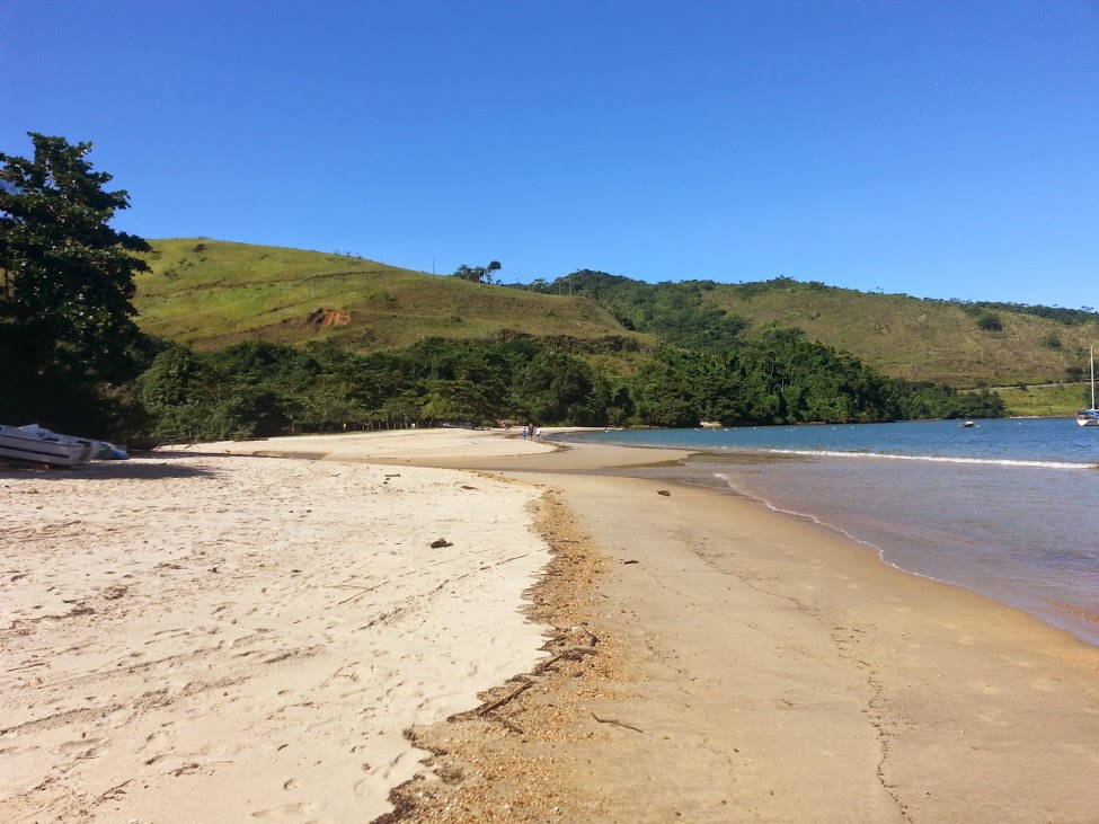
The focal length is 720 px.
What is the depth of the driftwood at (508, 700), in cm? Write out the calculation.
Edges: (477, 715), (534, 682)
Real size: about 40.9 cm
Apparent size = sqrt((534 - 477)^2 + (715 - 682)^2) = 66 px
Distance from the camera = focal length * real size / apparent size = 720 * 40.9 / 66 = 446.2 cm
